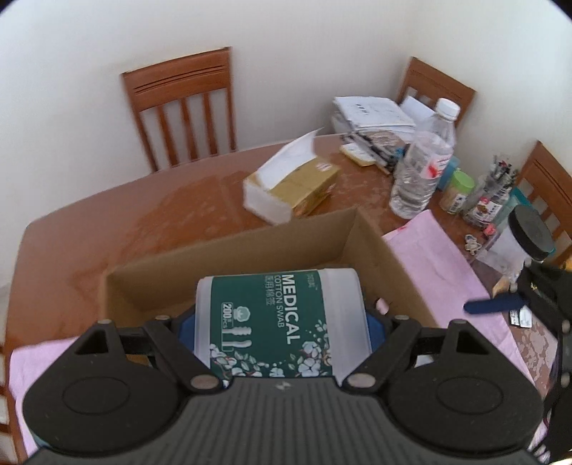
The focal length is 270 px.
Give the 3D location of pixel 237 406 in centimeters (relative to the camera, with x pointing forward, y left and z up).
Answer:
(5.0, 1.0, -3.7)

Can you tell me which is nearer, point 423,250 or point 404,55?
point 423,250

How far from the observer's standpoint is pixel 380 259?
0.277 metres

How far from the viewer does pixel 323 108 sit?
1123 mm

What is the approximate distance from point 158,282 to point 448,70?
130.9 cm

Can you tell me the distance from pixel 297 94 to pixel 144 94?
2.067 feet

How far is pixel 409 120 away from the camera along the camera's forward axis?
93.5 cm

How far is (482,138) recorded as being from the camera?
2.680 ft

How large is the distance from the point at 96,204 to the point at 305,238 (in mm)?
430

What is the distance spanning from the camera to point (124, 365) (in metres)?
0.060

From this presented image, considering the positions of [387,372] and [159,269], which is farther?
[159,269]

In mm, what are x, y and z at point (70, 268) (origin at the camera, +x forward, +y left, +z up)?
(344, 361, -47)

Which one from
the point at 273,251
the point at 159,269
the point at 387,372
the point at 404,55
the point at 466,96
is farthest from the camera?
the point at 404,55

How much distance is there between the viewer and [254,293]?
0.120m

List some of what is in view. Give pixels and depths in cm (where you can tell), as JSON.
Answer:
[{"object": "cardboard box", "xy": [229, 258], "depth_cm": 27.7}, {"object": "water bottle", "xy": [422, 165]}, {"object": "tissue box", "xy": [293, 190], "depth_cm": 38.1}]

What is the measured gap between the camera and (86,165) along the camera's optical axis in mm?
822

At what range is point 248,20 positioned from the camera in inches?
27.61

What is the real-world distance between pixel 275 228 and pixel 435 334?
0.203 m
